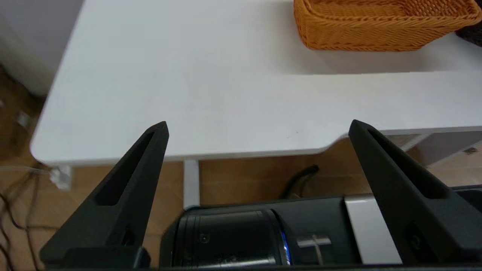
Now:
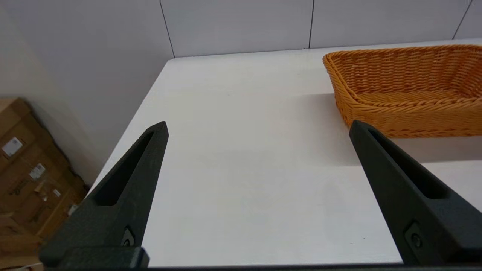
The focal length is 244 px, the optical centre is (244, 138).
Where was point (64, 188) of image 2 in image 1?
[7, 96]
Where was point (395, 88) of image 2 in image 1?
[351, 0]
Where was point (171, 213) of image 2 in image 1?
[138, 115]
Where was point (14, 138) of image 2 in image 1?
out of view
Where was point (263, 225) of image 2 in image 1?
[221, 123]
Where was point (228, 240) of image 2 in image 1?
[191, 136]
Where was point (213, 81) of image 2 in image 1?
out of view
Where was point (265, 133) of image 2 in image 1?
[224, 40]
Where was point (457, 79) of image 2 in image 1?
out of view
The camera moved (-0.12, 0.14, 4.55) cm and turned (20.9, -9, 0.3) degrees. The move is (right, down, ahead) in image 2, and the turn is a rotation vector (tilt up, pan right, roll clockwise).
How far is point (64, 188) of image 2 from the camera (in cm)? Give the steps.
In image 1: (7, 96)
Lens distortion: small
Without the rotation = (7, 96) rotated by (-20.9, 9, -0.3) degrees = (71, 187)
Shift in x = 71 - 64 = 7 px, too small to triangulate
Depth ≈ 114.5 cm
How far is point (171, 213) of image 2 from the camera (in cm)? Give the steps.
In image 1: (138, 115)
Lens distortion: small
Without the rotation = (138, 115) rotated by (-20.9, 9, -0.3) degrees = (179, 205)
Shift in x = 179 - 171 = 8 px, too small to triangulate
Depth ≈ 32.3 cm
